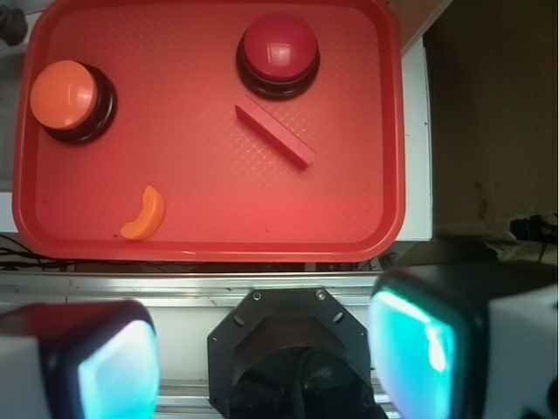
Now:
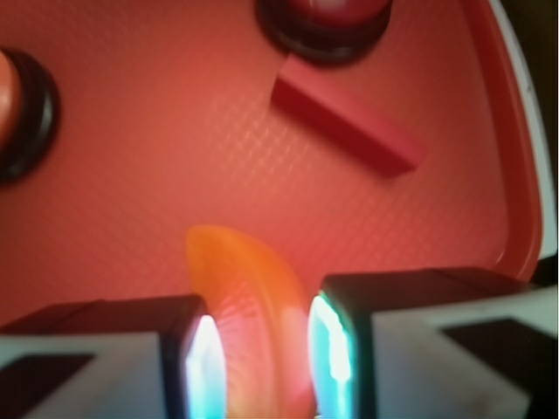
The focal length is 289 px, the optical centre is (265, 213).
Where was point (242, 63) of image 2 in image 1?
[225, 89]
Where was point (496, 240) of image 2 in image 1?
[372, 217]
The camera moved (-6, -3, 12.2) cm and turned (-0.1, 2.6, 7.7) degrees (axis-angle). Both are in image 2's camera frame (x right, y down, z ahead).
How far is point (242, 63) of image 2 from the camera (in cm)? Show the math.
In image 1: (225, 89)
Lens distortion: small
Without the rotation = (225, 89) rotated by (0.1, -2.6, -7.7) degrees = (195, 95)
Parallax in x = 195 - 242 = -47 px
Pixels from centre = 195 - 265 = -70 px
Depth = (focal length * move right - pixels from centre * move ahead) / parallax = (289 * (-6) - (-70) * 12.2) / (-47) = (-1734 - (-854)) / (-47) = -880 / (-47) = 18.7 cm
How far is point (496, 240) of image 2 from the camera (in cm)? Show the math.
In image 1: (372, 217)
Lens distortion: too large to triangulate
Estimated depth ≈ 18.7 cm
